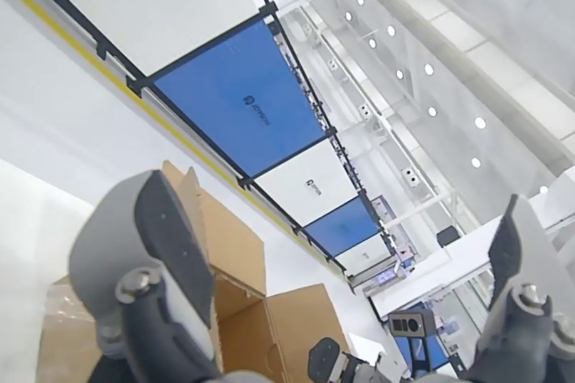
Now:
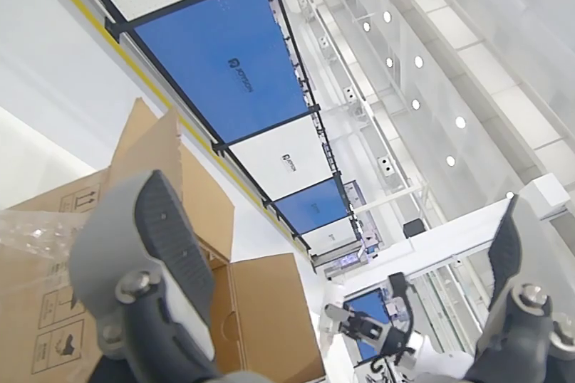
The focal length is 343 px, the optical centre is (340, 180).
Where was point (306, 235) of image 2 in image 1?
[339, 257]
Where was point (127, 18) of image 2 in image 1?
[146, 73]
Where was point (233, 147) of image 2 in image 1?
[258, 180]
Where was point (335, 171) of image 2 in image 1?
[360, 189]
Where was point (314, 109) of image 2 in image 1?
[331, 131]
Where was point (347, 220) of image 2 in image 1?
[378, 236]
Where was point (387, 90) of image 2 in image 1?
[402, 101]
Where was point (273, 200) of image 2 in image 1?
[302, 226]
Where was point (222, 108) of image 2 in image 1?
[243, 144]
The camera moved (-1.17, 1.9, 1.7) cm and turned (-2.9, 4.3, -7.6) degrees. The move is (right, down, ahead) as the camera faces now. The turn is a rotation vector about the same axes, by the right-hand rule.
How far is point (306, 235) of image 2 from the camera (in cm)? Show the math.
In image 1: (339, 257)
Lens distortion: small
With the camera's turn undone = (339, 257) rotated by (2.9, -4.3, 7.6) degrees = (304, 237)
Shift in x = 304 - 306 = -2 px, too small to triangulate
Estimated depth: about 597.7 cm
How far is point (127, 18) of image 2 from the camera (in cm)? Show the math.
In image 1: (146, 73)
Lens distortion: too large to triangulate
Estimated depth: about 222.1 cm
